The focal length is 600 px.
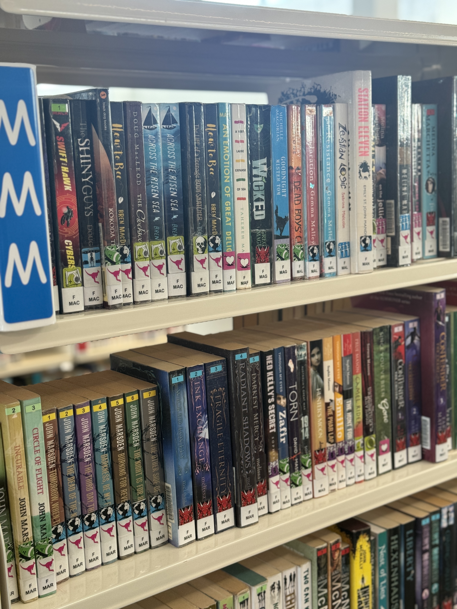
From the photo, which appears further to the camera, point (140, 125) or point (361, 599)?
point (361, 599)

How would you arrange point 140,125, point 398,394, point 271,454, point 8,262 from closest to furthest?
point 8,262
point 140,125
point 271,454
point 398,394

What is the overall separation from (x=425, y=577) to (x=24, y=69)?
1219 mm

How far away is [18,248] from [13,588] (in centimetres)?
46

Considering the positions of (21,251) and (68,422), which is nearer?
(21,251)

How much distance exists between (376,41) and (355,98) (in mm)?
267

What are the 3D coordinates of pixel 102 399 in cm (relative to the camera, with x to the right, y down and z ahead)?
(-18, 14, 85)

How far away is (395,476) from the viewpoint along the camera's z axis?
116 cm

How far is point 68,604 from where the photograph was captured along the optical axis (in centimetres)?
79

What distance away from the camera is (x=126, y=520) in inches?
35.0

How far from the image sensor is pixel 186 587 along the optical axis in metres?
1.02

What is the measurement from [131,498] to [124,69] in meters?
0.78

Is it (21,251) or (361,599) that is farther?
(361,599)

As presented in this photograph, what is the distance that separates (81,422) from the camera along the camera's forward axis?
0.84 meters

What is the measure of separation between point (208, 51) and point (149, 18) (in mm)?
494

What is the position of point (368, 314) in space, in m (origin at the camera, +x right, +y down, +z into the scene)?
(0.29, 0.02, 1.25)

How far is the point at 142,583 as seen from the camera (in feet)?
2.79

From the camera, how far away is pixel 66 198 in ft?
2.54

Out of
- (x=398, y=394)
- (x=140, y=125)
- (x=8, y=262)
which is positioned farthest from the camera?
(x=398, y=394)

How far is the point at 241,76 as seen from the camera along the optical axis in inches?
51.4

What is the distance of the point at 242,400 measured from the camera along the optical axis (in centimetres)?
96

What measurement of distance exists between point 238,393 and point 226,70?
717 mm

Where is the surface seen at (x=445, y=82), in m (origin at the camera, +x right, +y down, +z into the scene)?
(0.41, -0.42, 1.14)
